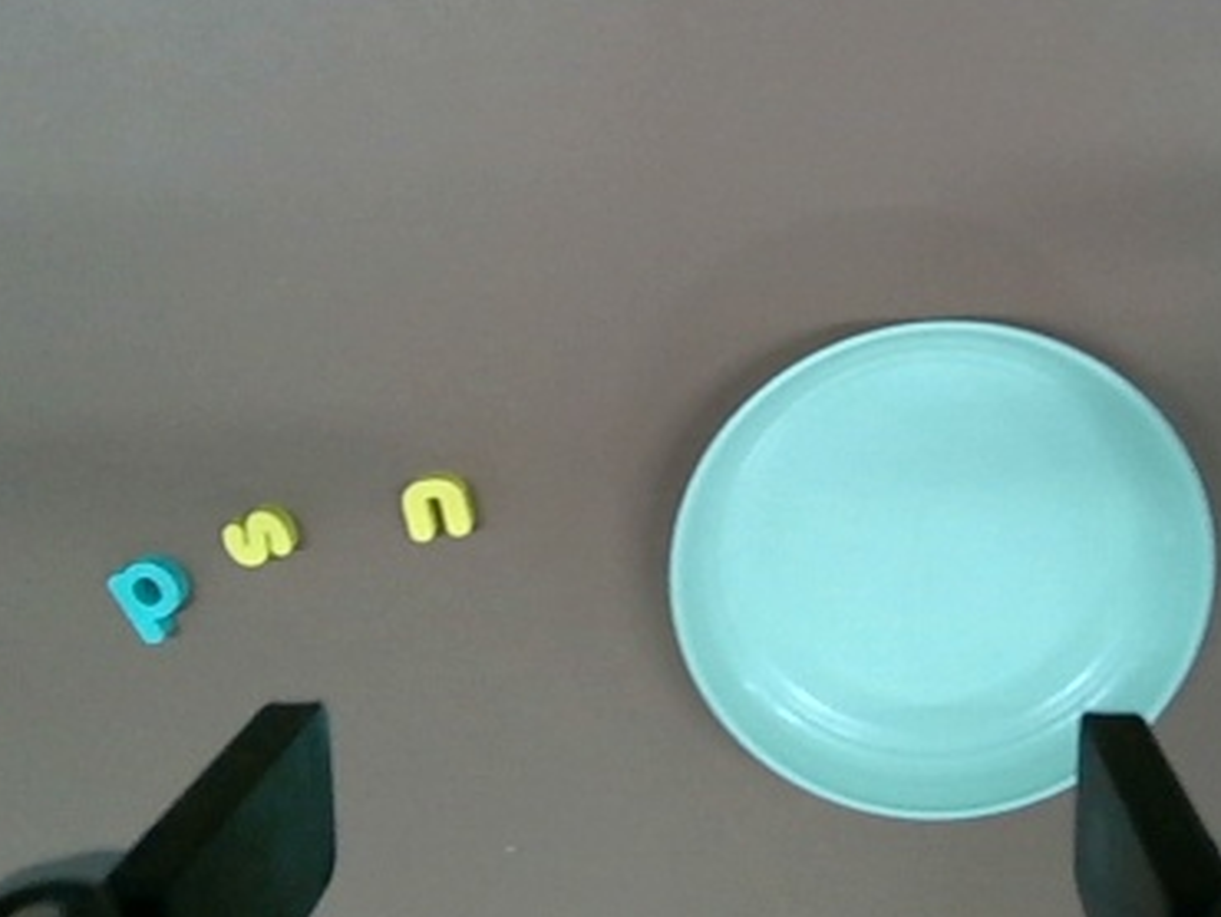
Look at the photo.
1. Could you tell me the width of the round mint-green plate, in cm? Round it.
~20 centimeters.
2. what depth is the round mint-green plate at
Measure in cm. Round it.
~48 centimeters.
